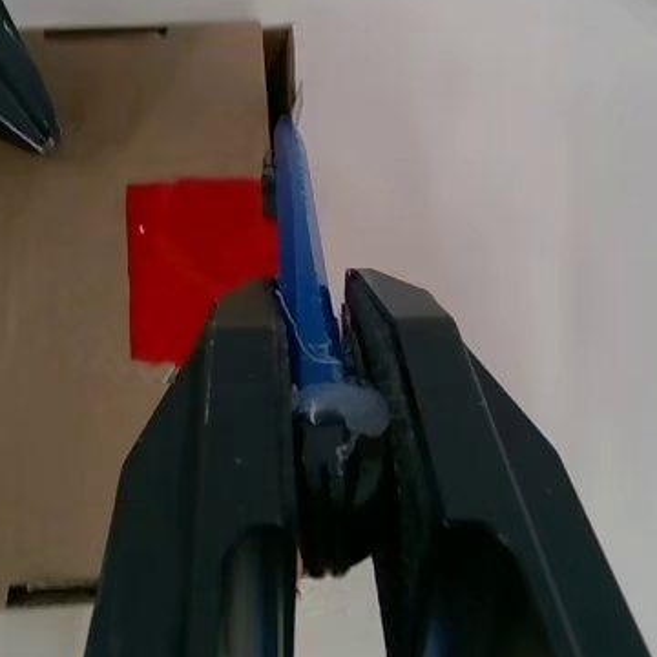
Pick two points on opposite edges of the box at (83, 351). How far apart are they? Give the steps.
True size ≈ 14.5 cm
Opposite edges: (50, 603), (126, 30)
Apparent size = sqrt((126 - 50)^2 + (603 - 30)^2) = 578 px
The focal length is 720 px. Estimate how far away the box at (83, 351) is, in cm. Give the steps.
Depth = focal length * true size / apparent size = 720 * 14.5 / 578 = 18.1 cm
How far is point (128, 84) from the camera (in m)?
0.197
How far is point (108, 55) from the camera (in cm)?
20.0
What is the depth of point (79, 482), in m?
0.158
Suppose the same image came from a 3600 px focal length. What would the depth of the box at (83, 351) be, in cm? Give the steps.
Depth = focal length * true size / apparent size = 3600 * 14.5 / 578 = 90.3 cm
